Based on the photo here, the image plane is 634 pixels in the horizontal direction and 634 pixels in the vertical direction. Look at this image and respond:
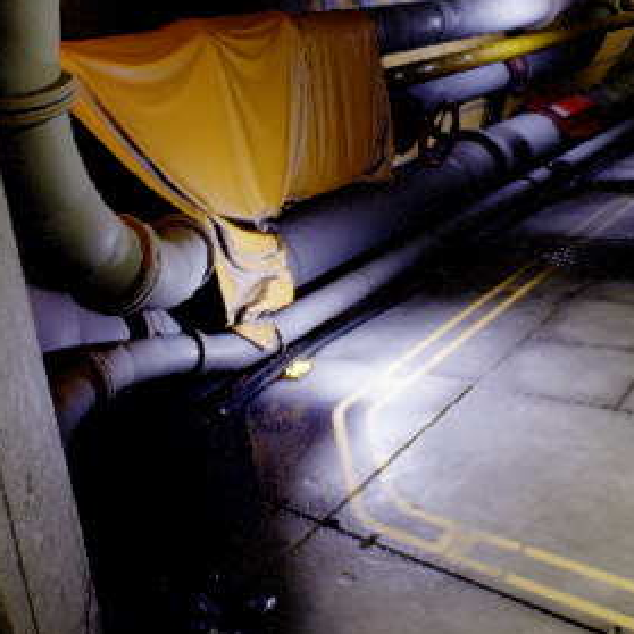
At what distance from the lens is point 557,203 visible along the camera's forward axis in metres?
8.36

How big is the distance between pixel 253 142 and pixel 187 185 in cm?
84

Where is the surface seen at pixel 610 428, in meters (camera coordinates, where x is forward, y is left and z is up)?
(4.01, -1.39, -0.48)

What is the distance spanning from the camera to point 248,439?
14.2ft

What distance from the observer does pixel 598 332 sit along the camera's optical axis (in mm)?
5067

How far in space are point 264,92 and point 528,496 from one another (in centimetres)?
337

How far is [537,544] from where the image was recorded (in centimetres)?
328

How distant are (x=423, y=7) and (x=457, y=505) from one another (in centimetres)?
551

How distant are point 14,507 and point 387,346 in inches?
146

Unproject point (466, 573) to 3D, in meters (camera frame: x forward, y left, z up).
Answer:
(3.17, -0.54, -0.93)

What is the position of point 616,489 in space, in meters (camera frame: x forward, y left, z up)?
(3.55, -1.24, -0.68)

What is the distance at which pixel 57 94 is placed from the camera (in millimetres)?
2308

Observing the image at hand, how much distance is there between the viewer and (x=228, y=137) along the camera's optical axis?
510cm

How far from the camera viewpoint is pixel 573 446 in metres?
3.90

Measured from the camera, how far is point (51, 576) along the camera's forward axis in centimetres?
210

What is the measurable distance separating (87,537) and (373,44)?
4.88m

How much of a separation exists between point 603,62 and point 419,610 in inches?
562

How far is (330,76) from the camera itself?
239 inches
